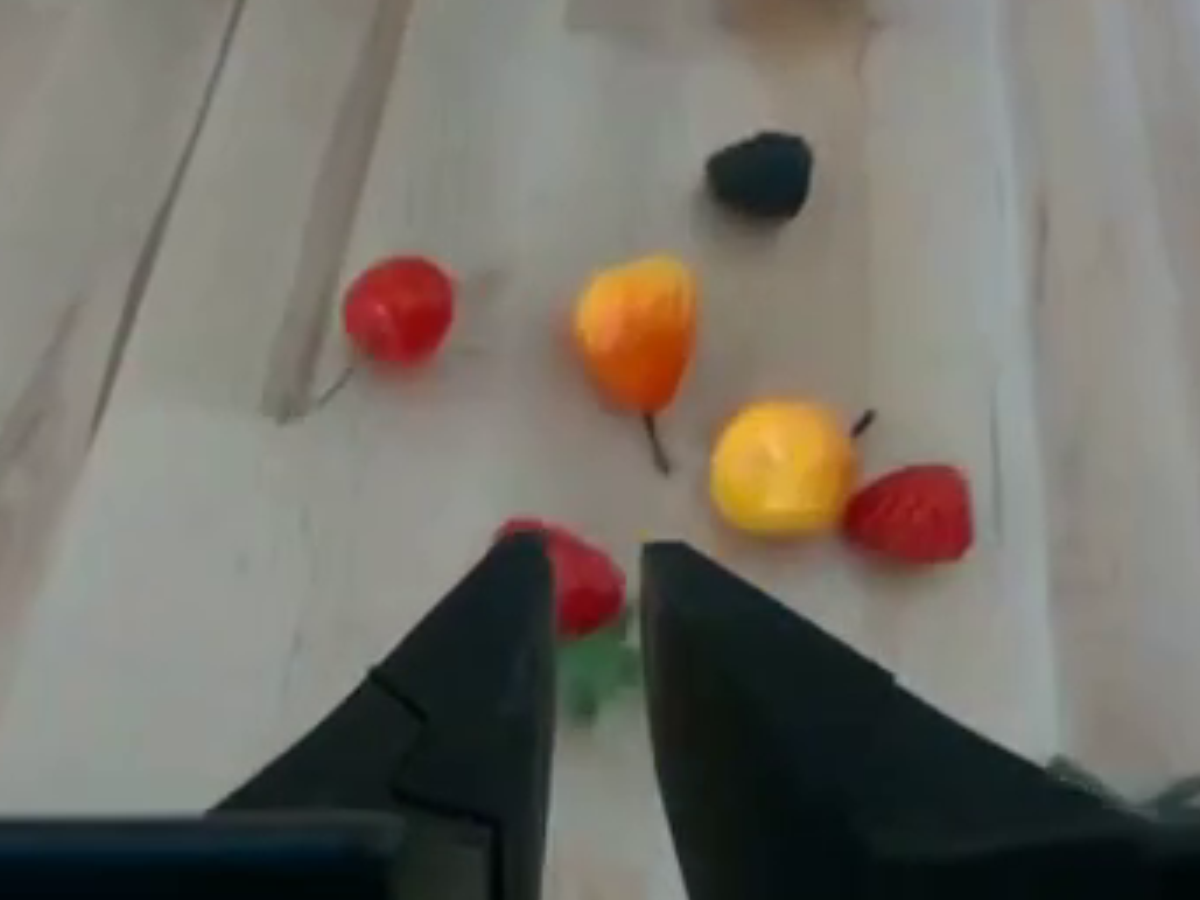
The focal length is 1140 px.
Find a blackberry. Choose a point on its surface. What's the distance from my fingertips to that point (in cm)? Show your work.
Where the fingertips would meet: at (601, 583), depth ≈ 11.0 cm
Blackberry: at (757, 173), depth ≈ 28.6 cm
Ahead = object depth - fingertip depth = 28.6 - 11.0 = 17.6 cm
Right of the fingertips ≈ 5.6 cm
Down from the fingertips ≈ -7.3 cm
Straight-line distance = sqrt(ahead^2 + right^2 + down^2) = sqrt(17.6^2 + 5.6^2 + (-7.3)^2) = 19.9 cm
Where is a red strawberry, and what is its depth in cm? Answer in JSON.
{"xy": [586, 586], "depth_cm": 22.1}
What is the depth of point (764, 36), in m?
0.33
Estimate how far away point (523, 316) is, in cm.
27.5
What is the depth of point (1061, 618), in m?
0.26
